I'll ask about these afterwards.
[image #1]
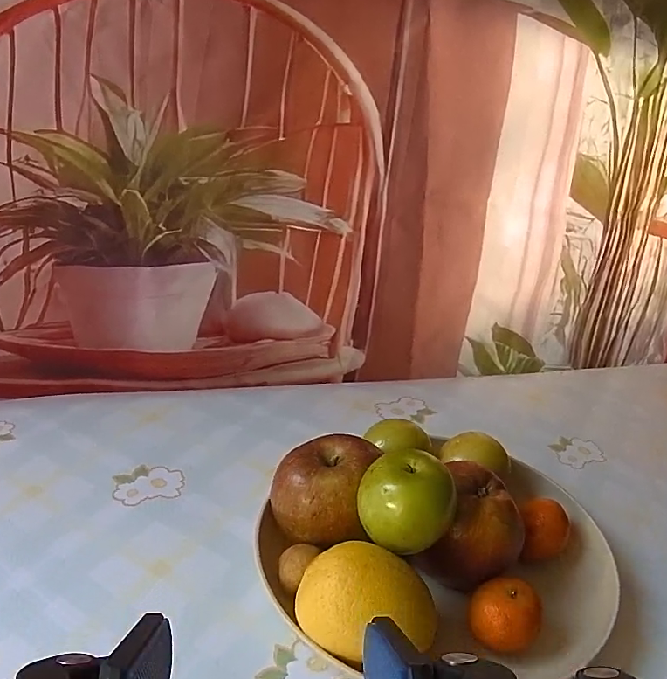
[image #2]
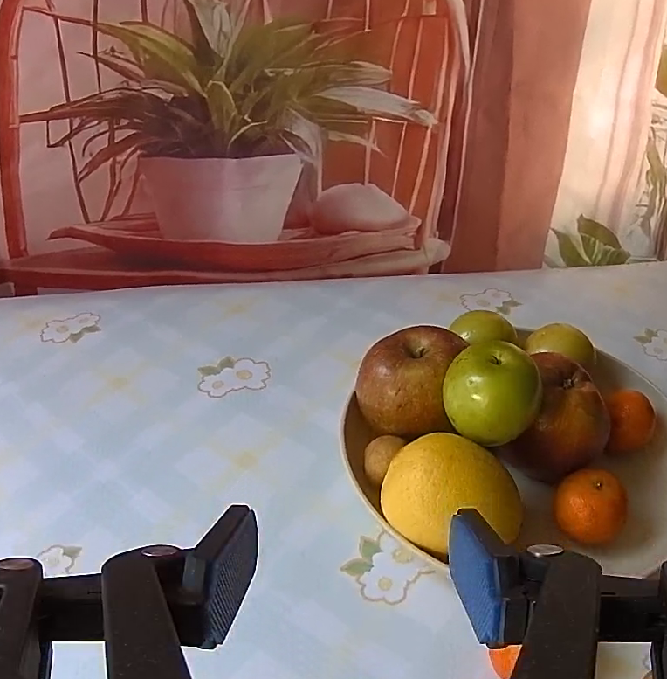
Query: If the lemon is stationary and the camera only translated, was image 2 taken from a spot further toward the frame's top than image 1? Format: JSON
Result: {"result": "no"}
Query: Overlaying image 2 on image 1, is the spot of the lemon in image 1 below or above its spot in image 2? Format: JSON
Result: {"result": "below"}
